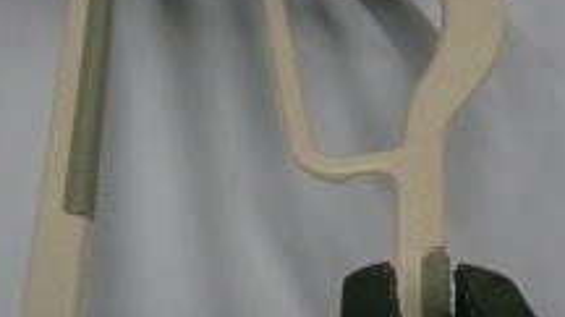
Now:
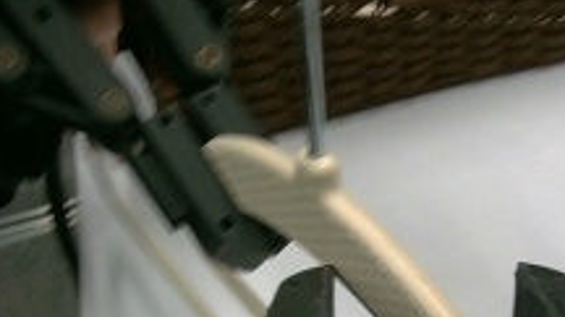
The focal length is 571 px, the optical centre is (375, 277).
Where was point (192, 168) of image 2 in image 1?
moved
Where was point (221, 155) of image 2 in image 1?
out of view
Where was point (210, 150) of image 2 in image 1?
out of view
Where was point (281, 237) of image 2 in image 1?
moved
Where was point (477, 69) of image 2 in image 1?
out of view
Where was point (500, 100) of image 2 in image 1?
out of view
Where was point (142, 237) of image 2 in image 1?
out of view
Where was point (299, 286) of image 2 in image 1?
on the gripper
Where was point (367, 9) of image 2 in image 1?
out of view
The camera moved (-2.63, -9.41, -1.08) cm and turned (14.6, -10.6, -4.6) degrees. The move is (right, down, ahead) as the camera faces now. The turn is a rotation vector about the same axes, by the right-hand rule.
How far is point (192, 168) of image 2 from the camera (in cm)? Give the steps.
Same point in image 1: it moved, so can't triangulate
Estimated depth ≈ 12.6 cm
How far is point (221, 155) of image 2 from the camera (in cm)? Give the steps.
Same point in image 1: out of view, so can't triangulate
Estimated depth ≈ 12.6 cm
